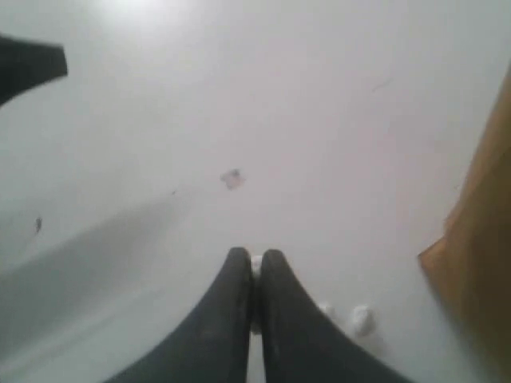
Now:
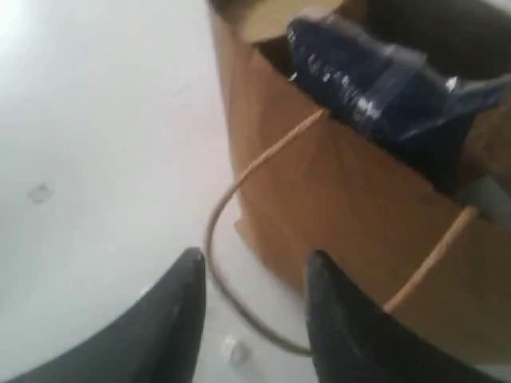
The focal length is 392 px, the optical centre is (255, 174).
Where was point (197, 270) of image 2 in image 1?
on the gripper
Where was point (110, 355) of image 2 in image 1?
on the gripper
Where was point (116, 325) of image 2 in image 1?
on the gripper
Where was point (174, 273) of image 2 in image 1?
on the gripper
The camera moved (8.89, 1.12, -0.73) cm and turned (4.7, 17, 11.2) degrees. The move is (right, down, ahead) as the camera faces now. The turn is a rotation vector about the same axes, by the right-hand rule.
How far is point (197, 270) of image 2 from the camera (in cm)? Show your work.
Match in image 1: it moves with the camera, so can't triangulate
Depth by eye ≈ 10.1 cm
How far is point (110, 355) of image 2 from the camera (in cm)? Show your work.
Match in image 1: it moves with the camera, so can't triangulate
Depth by eye ≈ 6.5 cm
